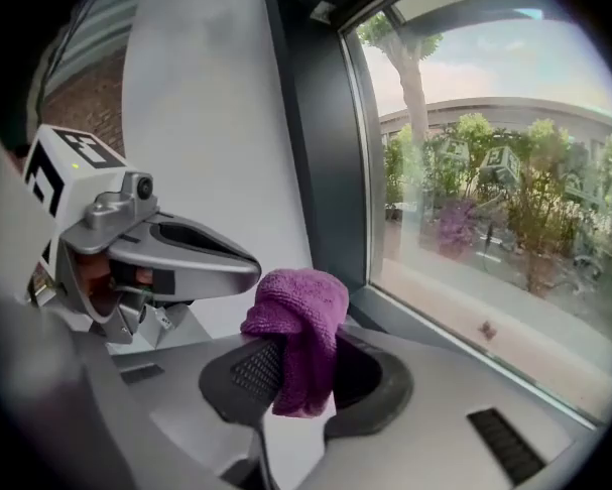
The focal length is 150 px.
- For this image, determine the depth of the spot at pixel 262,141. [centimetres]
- 21 centimetres.
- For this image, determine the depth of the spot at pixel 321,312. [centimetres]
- 8 centimetres.
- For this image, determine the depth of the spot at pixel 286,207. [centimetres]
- 27 centimetres.
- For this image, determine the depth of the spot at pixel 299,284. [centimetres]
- 9 centimetres.
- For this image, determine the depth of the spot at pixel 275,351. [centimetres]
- 8 centimetres.
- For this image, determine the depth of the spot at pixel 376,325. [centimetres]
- 26 centimetres.
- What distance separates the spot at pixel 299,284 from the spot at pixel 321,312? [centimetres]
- 2 centimetres.
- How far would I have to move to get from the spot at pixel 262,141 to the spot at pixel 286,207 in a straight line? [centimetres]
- 12 centimetres.
